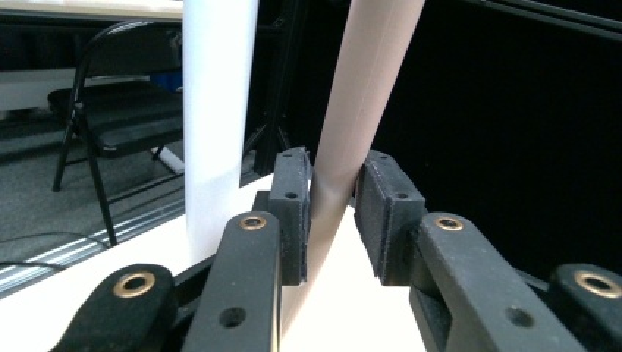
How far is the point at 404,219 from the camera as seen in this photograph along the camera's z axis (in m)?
0.081

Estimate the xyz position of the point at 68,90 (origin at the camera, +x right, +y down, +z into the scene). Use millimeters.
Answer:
(-848, -302, 1104)

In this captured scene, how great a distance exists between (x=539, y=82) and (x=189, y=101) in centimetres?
109.4

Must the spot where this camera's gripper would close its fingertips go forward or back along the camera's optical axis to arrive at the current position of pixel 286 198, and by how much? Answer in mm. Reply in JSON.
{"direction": "back", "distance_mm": 30}

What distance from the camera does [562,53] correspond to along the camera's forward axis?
2.796 ft

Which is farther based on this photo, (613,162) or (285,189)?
(613,162)

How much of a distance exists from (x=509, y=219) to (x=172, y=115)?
4.026ft

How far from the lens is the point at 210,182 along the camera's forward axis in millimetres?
109

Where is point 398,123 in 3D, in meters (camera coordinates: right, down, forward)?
(0.340, -0.204, 1.239)

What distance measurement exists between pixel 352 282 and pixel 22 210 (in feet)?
4.458

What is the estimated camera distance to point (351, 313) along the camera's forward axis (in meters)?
0.413

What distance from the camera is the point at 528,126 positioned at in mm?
956

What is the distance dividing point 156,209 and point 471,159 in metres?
1.269

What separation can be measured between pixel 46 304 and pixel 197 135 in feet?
1.210

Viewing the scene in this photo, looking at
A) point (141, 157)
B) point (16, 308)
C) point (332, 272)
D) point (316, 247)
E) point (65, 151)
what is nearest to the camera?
point (316, 247)

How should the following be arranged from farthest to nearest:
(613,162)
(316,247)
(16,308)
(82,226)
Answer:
(82,226), (613,162), (16,308), (316,247)

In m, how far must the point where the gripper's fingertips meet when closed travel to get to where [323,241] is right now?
0.025

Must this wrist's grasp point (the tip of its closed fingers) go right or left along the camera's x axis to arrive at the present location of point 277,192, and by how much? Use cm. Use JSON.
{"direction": "left", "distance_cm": 1.9}

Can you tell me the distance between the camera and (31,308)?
32.7cm

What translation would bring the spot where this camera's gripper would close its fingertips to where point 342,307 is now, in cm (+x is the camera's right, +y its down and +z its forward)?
(3.2, 17.0, 30.5)

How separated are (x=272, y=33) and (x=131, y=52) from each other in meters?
0.600

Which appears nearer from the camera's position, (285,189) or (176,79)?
(285,189)

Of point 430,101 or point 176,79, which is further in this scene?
point 176,79

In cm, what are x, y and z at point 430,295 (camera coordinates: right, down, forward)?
(2.8, 2.8, 7.3)

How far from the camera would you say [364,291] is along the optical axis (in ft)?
1.470

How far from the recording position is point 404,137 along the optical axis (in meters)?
1.240

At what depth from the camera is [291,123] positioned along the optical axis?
1572 millimetres
